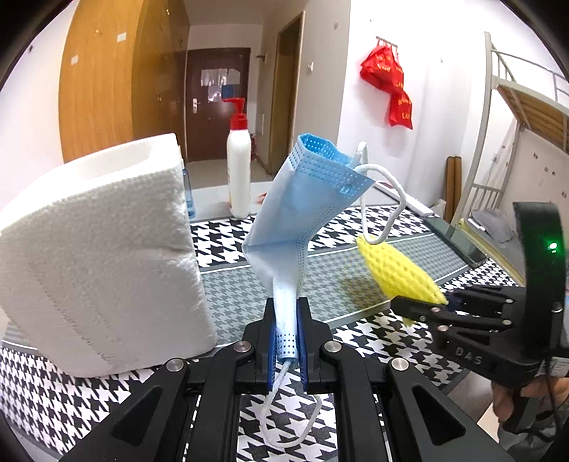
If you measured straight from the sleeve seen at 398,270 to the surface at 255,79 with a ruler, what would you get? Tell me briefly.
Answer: About 3.911 meters, straight-line.
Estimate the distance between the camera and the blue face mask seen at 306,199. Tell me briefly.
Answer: 0.103 meters.
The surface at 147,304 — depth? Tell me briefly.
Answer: Estimated at 0.110 meters.
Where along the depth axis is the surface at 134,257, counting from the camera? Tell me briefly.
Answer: Roughly 0.092 meters from the viewpoint.
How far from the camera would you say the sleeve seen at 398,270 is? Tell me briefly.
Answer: 0.184 meters or so.
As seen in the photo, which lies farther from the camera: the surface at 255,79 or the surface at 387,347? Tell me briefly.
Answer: The surface at 255,79 sits farther back.
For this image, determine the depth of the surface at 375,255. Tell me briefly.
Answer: 0.210 meters.
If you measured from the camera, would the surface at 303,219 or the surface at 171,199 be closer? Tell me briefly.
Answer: the surface at 171,199
